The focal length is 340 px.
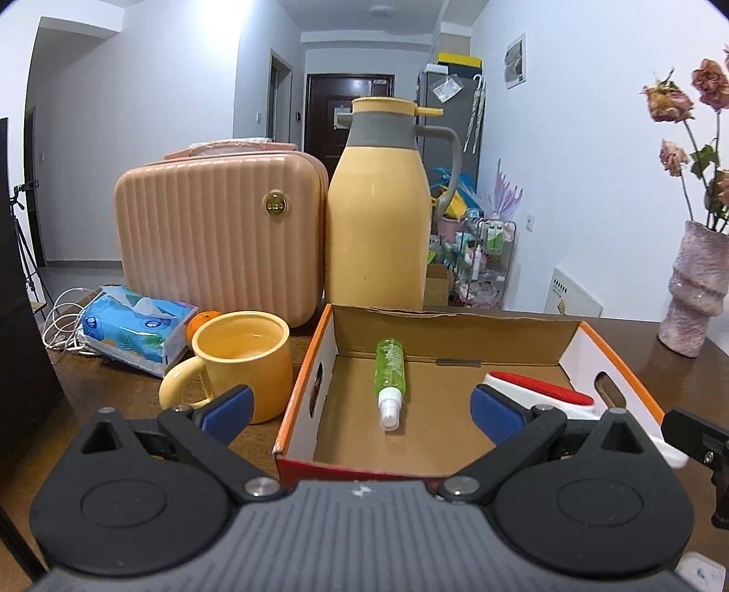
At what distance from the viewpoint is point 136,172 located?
0.357m

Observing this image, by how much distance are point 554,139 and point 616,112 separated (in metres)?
0.531

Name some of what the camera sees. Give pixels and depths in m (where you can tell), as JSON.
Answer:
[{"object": "tissue pack", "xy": [137, 328], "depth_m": 0.325}, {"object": "peach case", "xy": [219, 232], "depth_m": 0.390}, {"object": "yellow mug", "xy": [242, 360]}, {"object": "open cardboard box", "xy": [456, 328], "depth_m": 0.393}, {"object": "orange", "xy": [203, 319]}, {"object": "green spray bottle", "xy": [390, 371], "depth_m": 0.338}]

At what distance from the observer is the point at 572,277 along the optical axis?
1.236m

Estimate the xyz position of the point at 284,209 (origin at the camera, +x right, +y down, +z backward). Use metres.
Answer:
(-0.091, -0.110, -0.378)

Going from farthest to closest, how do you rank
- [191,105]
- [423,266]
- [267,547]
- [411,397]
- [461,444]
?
[191,105] > [423,266] > [411,397] > [461,444] > [267,547]

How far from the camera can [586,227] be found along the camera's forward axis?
3.717 feet

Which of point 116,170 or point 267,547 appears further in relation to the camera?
point 116,170

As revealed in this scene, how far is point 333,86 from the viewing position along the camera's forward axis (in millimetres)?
3862

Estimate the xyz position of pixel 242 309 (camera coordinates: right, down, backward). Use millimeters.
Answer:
(-160, 7, -434)

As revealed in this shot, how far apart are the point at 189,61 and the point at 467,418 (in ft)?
9.908

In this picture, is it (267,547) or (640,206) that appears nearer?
(267,547)

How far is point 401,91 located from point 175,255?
4414 mm

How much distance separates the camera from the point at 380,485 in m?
0.060

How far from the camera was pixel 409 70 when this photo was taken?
3.664 meters

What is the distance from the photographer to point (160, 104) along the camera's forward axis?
2.093 m

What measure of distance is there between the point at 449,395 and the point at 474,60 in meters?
3.146

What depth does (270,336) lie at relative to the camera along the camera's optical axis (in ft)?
1.139
